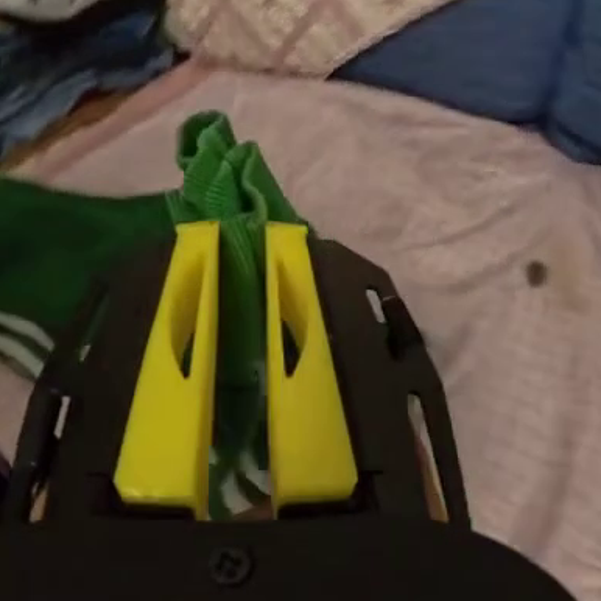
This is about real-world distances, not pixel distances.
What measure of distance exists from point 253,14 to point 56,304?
66.3 centimetres

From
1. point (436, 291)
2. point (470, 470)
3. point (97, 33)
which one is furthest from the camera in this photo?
point (97, 33)

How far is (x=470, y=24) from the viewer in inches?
22.36

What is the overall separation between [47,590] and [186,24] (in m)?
1.029

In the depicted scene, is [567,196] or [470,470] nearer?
[470,470]

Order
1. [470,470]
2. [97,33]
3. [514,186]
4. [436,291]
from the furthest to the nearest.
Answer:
[97,33], [514,186], [436,291], [470,470]

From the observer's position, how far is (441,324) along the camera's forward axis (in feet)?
1.428

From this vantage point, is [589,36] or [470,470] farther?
[589,36]

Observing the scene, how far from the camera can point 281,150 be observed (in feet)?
2.114

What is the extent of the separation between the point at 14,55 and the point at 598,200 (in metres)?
1.049

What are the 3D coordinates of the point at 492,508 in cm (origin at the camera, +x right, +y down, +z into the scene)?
(15.5, 17.1, 31.8)

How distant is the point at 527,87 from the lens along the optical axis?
1.997 feet

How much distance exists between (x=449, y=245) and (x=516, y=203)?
0.139 metres

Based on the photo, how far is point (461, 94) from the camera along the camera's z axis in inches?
25.86

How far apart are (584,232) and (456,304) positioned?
0.764 feet

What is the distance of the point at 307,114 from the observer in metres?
0.697

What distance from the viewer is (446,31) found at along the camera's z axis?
0.590 metres

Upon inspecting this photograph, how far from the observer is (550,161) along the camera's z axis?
1.979ft

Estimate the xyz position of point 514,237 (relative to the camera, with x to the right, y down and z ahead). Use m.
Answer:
(0.270, -0.071, 0.506)

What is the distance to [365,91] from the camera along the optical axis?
2.366 ft

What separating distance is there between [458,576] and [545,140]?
77.1 centimetres

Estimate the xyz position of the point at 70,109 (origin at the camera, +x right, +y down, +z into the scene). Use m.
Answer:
(-0.480, -0.386, 0.761)

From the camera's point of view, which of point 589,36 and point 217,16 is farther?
point 217,16
